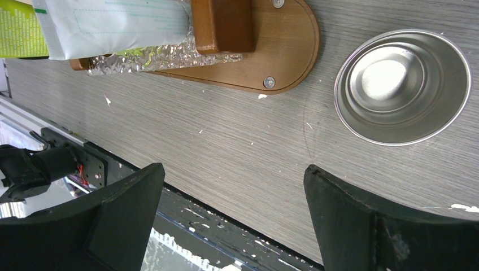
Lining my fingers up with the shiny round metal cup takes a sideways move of 160 mm to the right.
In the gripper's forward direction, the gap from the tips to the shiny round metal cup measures 101 mm.
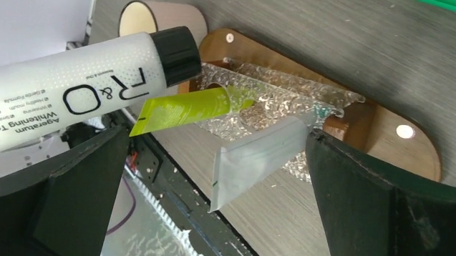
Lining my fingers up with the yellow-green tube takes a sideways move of 38 mm to the left.
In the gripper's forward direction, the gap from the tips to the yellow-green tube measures 86 mm.
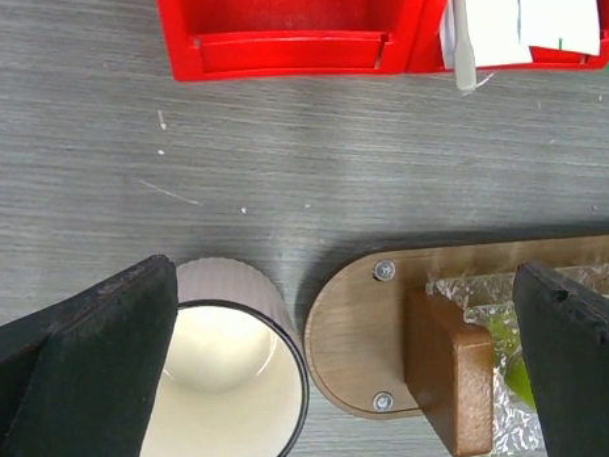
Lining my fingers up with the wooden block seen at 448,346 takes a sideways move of 46 mm to the right.
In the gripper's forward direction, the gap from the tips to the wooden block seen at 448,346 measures 31 mm.
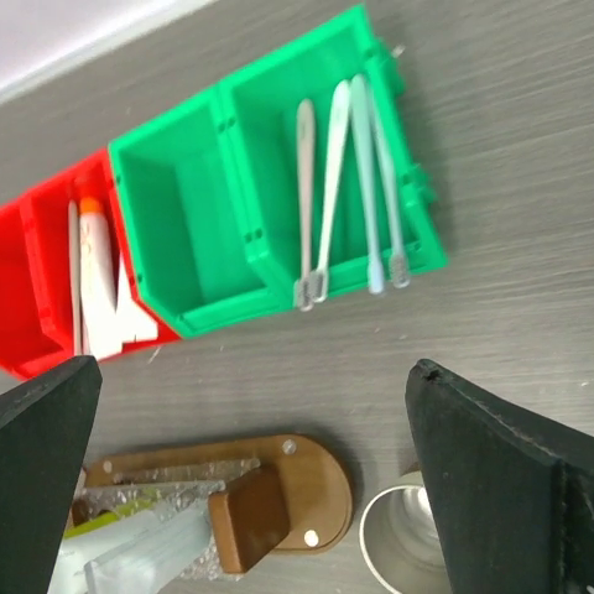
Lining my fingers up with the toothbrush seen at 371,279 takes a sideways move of 83 mm to the right.
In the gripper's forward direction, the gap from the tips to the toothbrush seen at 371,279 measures 173 mm.
